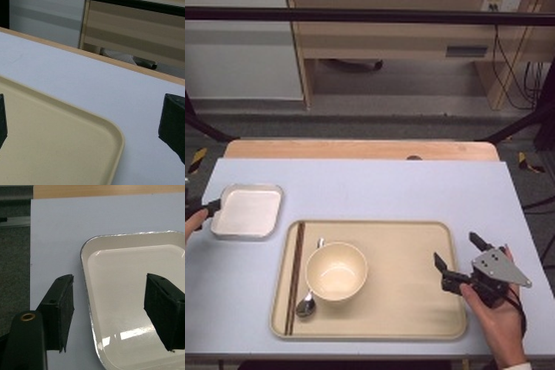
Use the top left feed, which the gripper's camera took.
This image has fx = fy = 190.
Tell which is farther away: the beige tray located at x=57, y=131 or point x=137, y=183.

beige tray located at x=57, y=131

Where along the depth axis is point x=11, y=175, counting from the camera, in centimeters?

15.8

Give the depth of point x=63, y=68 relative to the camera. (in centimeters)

36.9

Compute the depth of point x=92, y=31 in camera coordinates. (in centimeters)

146.6

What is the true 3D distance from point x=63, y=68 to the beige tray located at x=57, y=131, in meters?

0.179

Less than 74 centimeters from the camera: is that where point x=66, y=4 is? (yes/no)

No.

